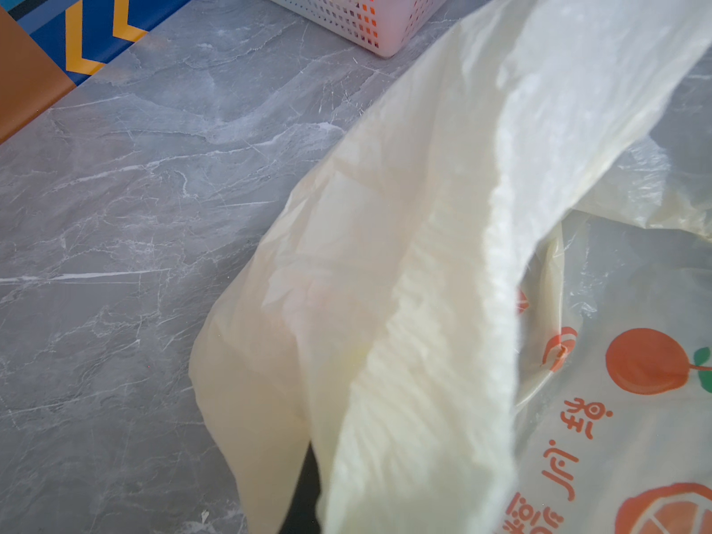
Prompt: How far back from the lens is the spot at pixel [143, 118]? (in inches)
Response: Somewhere near 14.4 inches.

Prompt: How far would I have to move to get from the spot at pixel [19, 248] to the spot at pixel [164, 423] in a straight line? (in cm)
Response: ~26.7 centimeters

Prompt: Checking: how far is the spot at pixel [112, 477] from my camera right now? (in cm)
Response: 23.8 centimeters.

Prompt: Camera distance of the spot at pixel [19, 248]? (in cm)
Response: 30.9 centimeters.

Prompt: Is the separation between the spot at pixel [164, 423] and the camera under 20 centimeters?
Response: no

